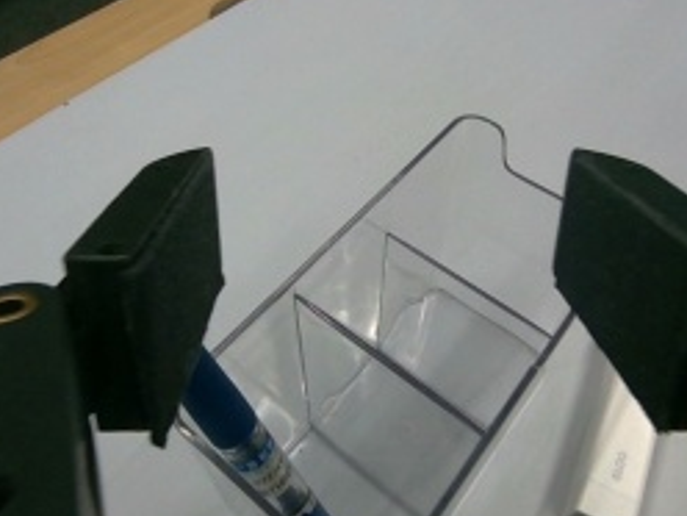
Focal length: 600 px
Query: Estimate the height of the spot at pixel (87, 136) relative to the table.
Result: Approximately 0.0 inches.
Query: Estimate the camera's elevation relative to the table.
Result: Approximately 9.3 inches.
